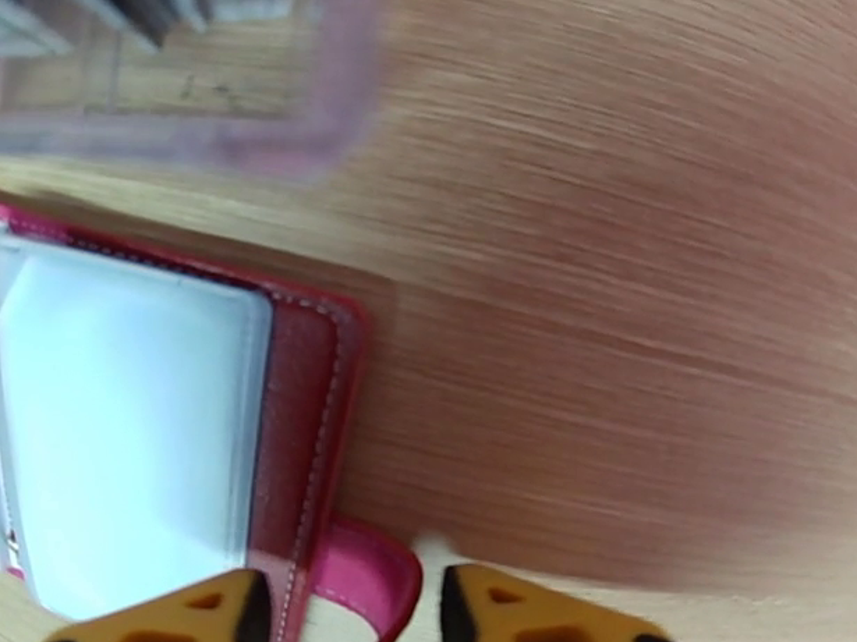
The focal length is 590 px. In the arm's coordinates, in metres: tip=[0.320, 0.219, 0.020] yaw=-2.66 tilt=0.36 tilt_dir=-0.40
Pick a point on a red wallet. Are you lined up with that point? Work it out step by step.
Red wallet: at (315, 553)
Spot straight below the gripper: (372, 562)
Offset right in the picture ≈ -0.010 m
Offset up in the picture ≈ 0.000 m
Picture right, in the arm's axes = (cos(yaw), sin(yaw)) = (cos(-2.66), sin(-2.66)) = (-0.886, -0.463)
Picture up, in the arm's axes = (-sin(yaw), cos(yaw)) = (0.463, -0.886)
Move = offset right × picture right + offset up × picture up = -0.010 × (-0.886, -0.463) + 0.000 × (0.463, -0.886) = (0.009, 0.005) m
New position = tip + move = (0.320, 0.219) + (0.009, 0.005) = (0.329, 0.224) m
Distance to move = √(0.009² + 0.005²) = 0.010 m
Lined up (within 0.02 m)? 0.010 < 0.02, so yes
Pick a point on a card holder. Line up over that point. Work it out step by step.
Card holder: at (24, 482)
Spot straight below the gripper: (372, 562)
Offset right in the picture ≈ -0.078 m
Offset up in the picture ≈ 0.005 m
Picture right, in the arm's axes = (cos(yaw), sin(yaw)) = (cos(-2.66), sin(-2.66)) = (-0.886, -0.463)
Picture up, in the arm's axes = (-sin(yaw), cos(yaw)) = (0.463, -0.886)
Move = offset right × picture right + offset up × picture up = -0.078 × (-0.886, -0.463) + 0.005 × (0.463, -0.886) = (0.071, 0.032) m
New position = tip + move = (0.320, 0.219) + (0.071, 0.032) = (0.391, 0.251) m
Distance to move = √(0.071² + 0.032²) = 0.078 m
Already lined up (within 0.02 m)? 0.078 ≥ 0.02, so no
